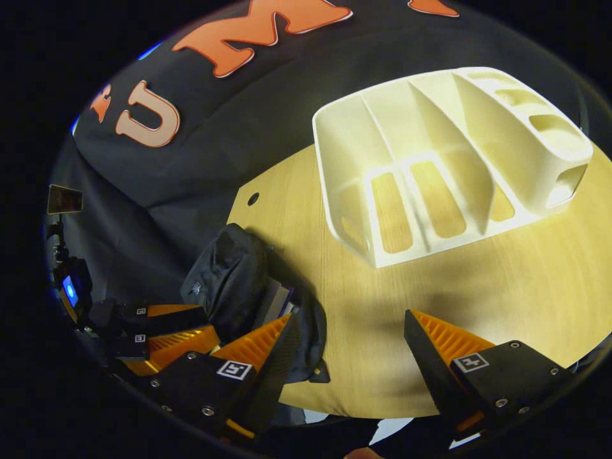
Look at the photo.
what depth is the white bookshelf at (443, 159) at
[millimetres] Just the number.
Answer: 274
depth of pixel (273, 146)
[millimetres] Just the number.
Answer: 604
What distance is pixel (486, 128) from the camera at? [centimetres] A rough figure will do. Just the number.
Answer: 17
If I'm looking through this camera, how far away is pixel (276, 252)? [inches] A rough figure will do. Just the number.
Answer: 18
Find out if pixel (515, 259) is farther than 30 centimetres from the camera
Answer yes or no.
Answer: No.
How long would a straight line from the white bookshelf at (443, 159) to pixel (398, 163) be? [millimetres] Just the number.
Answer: 86
